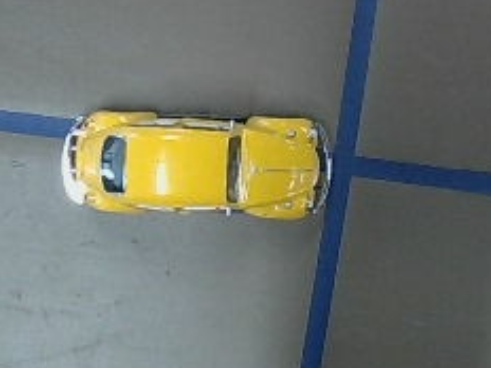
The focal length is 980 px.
* **the yellow beetle car real width:** 1.7 inches.
* **longest side of the yellow beetle car:** 5.0 inches.
